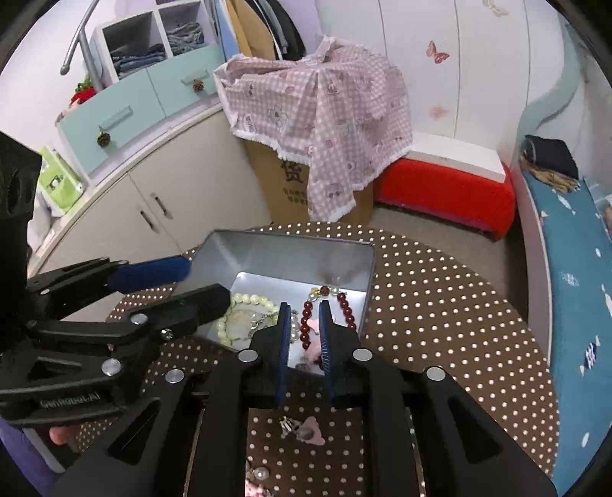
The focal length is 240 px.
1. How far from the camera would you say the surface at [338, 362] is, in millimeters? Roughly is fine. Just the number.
76
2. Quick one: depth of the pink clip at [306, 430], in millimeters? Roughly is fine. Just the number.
138
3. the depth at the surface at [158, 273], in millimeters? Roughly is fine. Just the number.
134
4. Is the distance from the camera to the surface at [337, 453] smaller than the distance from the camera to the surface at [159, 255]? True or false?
true
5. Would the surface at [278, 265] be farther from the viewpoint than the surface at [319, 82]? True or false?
false
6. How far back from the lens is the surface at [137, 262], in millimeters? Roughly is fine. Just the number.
690
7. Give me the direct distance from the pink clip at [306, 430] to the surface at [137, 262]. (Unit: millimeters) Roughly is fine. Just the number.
809
